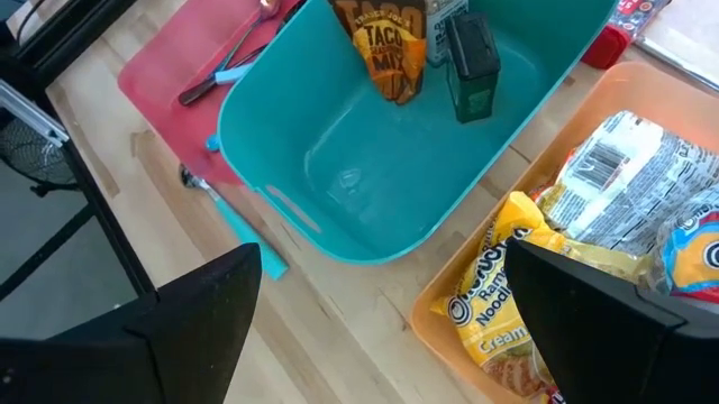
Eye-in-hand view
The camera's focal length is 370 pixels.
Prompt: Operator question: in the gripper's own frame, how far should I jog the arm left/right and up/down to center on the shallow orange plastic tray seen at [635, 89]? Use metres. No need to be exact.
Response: It's 0.20 m to the right and 0.04 m up.

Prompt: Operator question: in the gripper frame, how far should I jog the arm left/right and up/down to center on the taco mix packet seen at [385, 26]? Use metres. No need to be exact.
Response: Aligning the claw with the taco mix packet seen at [385, 26] in the gripper frame takes 0.01 m to the right and 0.08 m up.

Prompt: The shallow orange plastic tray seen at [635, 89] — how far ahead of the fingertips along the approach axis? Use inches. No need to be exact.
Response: Roughly 7 in.

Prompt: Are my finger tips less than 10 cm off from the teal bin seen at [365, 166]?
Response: nope

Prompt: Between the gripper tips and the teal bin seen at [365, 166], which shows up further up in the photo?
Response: The teal bin seen at [365, 166] is further up in the photo.

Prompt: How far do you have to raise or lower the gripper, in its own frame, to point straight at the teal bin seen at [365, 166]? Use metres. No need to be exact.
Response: For the arm to point straight at the teal bin seen at [365, 166], its up/down shift in the gripper's own frame is 0.04 m down.

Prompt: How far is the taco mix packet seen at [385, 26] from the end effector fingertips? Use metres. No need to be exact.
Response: approx 0.25 m

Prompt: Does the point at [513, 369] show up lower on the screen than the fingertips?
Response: Yep.

